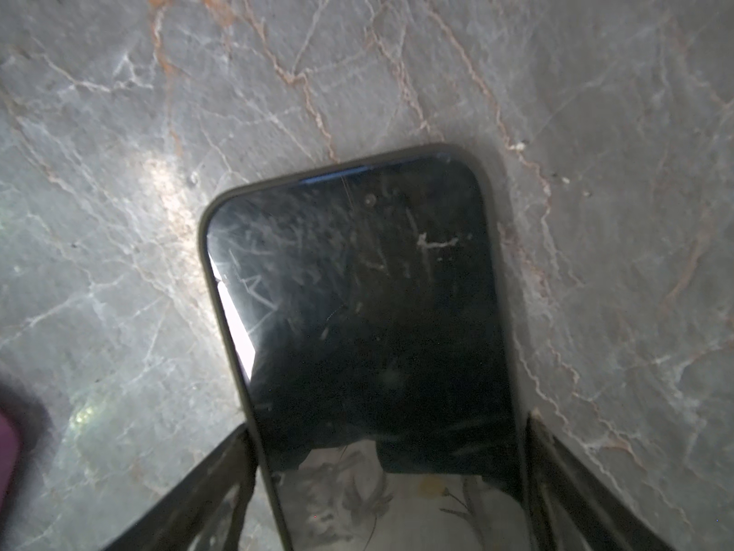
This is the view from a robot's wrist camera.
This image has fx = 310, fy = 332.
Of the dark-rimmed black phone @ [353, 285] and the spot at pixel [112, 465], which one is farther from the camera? the spot at pixel [112, 465]
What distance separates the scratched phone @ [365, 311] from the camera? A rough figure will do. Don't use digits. eighty-one millimetres
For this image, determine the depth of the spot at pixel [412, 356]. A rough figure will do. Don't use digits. eighty-two millimetres
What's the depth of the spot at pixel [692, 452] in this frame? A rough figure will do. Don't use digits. ninety-three millimetres
